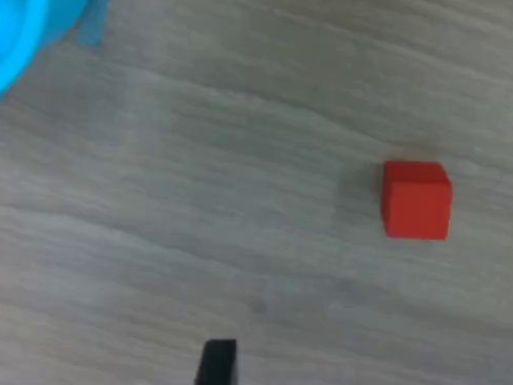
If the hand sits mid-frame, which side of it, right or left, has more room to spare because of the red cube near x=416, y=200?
left
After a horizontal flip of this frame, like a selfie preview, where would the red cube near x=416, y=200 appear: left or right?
left
